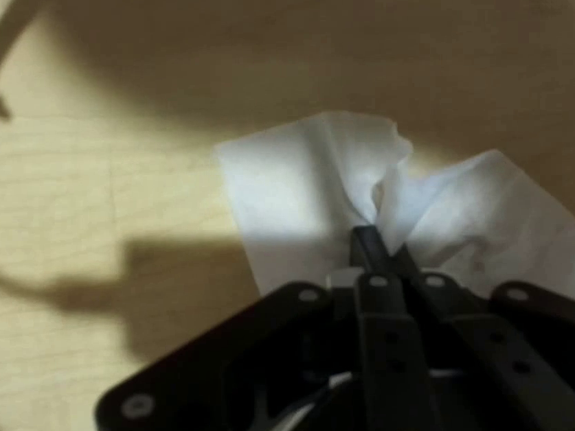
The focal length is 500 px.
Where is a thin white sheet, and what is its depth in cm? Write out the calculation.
Location: (288, 186)
Opposite edges: (229, 201), (567, 210)
Span in pixels = √((567 − 229)² + (210 − 201)²) = 338 px
Real span ≈ 11.5 cm
Distance from the camera = focal length × real span ÷ span in pixels = 500 × 11.5 ÷ 338 = 17.0 cm
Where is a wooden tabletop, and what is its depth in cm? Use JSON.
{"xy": [53, 193], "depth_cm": 18.2}
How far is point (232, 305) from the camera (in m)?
0.180
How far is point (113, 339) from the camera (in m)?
0.184
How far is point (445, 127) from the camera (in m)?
0.171
